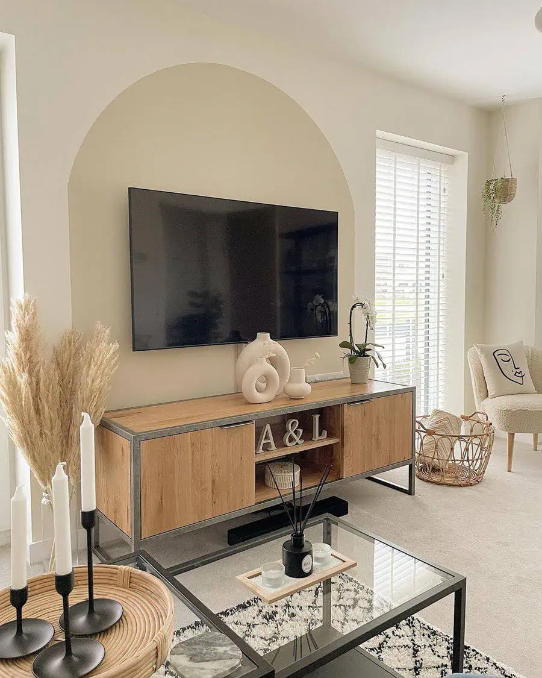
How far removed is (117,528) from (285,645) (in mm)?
1189

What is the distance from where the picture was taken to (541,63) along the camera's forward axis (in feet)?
12.1

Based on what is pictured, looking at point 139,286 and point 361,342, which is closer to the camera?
point 139,286

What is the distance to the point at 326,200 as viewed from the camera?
3559 millimetres

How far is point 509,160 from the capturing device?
4.62 metres

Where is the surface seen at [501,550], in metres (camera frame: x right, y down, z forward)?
(1.08, 0.99, 2.68)

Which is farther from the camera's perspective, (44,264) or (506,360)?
(506,360)

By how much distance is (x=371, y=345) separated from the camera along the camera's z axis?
3.87 metres

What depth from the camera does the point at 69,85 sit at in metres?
2.55

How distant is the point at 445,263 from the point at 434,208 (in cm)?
46

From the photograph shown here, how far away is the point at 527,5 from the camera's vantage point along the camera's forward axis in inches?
114

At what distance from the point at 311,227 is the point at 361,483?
1.61 meters

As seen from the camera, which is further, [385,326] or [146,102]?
[385,326]

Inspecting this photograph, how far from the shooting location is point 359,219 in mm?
3746

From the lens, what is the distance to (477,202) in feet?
15.4

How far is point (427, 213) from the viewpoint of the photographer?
4.49m

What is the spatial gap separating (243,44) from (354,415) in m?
2.09

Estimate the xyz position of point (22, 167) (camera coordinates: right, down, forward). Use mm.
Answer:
(-1064, -735, 2447)

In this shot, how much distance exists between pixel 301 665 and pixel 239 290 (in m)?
1.98

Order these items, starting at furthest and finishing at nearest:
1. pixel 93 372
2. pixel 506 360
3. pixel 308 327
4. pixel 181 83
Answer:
1. pixel 506 360
2. pixel 308 327
3. pixel 181 83
4. pixel 93 372

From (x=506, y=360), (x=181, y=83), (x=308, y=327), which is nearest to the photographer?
(x=181, y=83)

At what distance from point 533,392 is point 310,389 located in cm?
204

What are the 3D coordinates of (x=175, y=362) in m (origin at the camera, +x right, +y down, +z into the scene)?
(-0.49, 0.12, 2.94)
